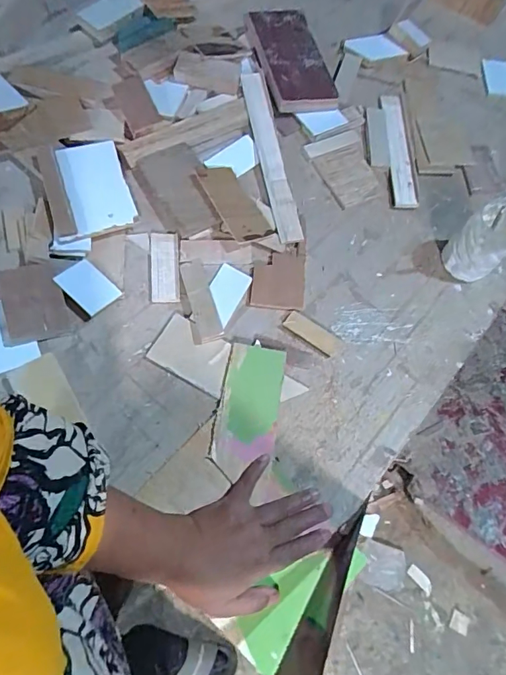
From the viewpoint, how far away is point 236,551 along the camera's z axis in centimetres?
42.5

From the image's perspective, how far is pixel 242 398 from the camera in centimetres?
50.6

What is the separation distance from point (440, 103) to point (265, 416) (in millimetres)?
564

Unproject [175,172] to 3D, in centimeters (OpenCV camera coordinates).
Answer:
(-10.0, -21.1, 58.4)

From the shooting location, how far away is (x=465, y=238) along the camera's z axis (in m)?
0.544

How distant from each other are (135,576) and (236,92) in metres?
0.626

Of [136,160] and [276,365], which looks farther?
[136,160]

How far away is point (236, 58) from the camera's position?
2.190 feet

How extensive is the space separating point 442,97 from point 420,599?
105.5 centimetres

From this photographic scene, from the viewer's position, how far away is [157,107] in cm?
62.0

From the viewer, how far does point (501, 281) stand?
597mm

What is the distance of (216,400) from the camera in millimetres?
504

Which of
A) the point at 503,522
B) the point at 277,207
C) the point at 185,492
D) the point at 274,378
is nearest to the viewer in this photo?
the point at 185,492

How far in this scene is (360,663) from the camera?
1020 mm

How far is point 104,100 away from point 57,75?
75 millimetres

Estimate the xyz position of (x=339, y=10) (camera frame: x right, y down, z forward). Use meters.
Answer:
(0.142, -0.535, 0.746)

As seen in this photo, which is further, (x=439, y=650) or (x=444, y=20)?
(x=439, y=650)

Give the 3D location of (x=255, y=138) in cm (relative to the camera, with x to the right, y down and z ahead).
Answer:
(0.4, -27.4, 62.8)

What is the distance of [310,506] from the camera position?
0.471 m

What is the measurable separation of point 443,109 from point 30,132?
0.592m

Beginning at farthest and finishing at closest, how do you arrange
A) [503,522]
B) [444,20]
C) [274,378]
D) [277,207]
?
[503,522]
[444,20]
[277,207]
[274,378]

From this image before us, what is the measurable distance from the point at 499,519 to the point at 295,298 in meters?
0.834

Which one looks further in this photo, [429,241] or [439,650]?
[439,650]
